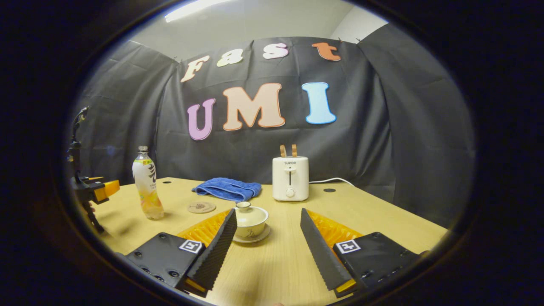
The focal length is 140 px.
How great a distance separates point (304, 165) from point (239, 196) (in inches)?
10.44

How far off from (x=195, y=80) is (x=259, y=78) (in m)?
0.569

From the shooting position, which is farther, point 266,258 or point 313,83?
point 313,83

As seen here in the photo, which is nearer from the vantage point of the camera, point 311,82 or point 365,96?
point 365,96

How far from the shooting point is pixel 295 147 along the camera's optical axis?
563 mm

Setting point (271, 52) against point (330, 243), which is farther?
point (271, 52)

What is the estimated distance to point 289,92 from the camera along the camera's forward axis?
738mm

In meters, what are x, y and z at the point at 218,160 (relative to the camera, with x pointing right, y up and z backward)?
(-0.333, -0.035, -0.797)

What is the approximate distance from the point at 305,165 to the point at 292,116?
15.81 inches

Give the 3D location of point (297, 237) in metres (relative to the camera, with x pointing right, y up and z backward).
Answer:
(0.050, -0.186, -0.228)

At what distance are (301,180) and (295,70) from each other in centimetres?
78.8

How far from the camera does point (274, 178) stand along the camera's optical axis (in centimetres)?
48.6

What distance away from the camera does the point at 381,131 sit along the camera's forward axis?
1.809ft

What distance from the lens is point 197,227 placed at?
92 millimetres

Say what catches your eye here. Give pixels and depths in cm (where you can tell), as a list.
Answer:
- water bottle (147, 189)
- folded blue cloth (228, 189): 49.4 cm
- white toaster (290, 178): 45.4 cm
- round coaster (201, 207): 36.6 cm

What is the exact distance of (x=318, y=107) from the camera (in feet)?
2.316

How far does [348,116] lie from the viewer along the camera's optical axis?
0.632m

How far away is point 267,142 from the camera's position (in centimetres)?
75.8
